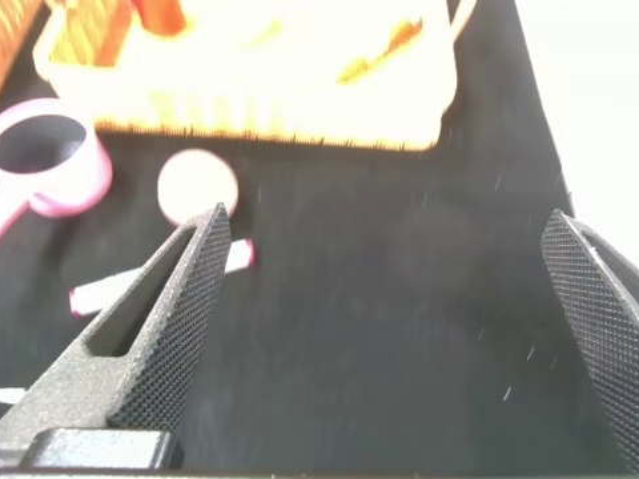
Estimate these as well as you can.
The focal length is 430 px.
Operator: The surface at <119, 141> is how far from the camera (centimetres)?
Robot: Looks like 46.4 cm.
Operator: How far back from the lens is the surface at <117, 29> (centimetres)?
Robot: About 52.6 cm.
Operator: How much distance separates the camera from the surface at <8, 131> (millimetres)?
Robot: Its depth is about 413 mm.
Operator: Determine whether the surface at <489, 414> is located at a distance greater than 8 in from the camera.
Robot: Yep.
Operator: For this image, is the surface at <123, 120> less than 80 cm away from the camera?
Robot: Yep.
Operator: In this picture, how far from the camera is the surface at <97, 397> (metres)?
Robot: Roughly 0.075 m.
